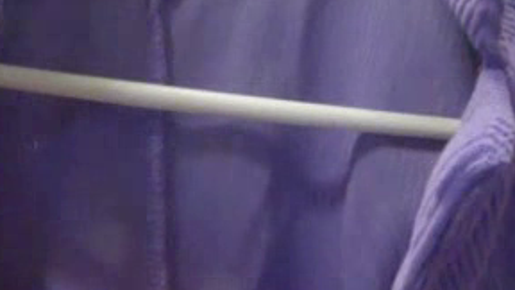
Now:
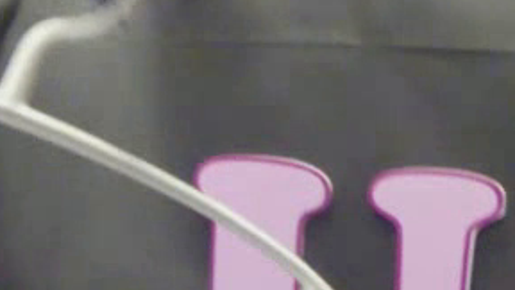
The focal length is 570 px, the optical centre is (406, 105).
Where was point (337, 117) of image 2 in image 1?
out of view
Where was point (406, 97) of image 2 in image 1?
out of view
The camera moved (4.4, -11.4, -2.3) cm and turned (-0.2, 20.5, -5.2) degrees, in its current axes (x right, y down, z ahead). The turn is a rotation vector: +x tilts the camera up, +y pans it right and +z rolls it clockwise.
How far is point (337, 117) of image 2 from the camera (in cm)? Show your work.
In image 1: out of view, so can't triangulate
Depth by eye ≈ 54.8 cm
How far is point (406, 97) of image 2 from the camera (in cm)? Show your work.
In image 1: out of view, so can't triangulate
Depth by eye ≈ 54.1 cm
